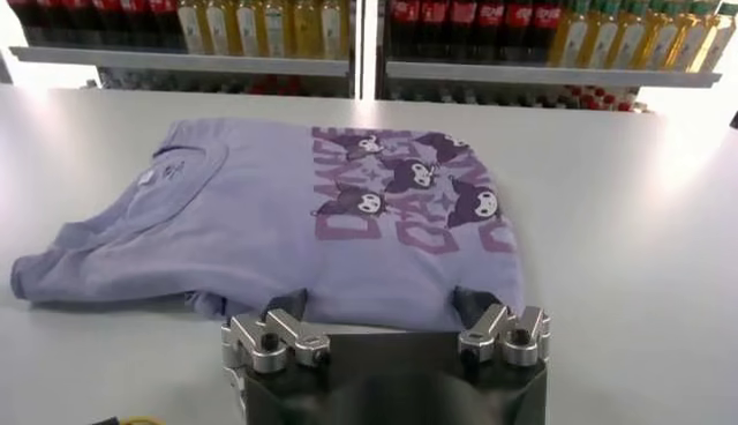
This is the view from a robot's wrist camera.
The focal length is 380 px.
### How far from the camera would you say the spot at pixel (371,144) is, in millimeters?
357 mm.

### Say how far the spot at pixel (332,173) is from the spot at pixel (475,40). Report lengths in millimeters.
851 mm.

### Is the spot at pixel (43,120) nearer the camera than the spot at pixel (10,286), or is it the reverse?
The spot at pixel (10,286).

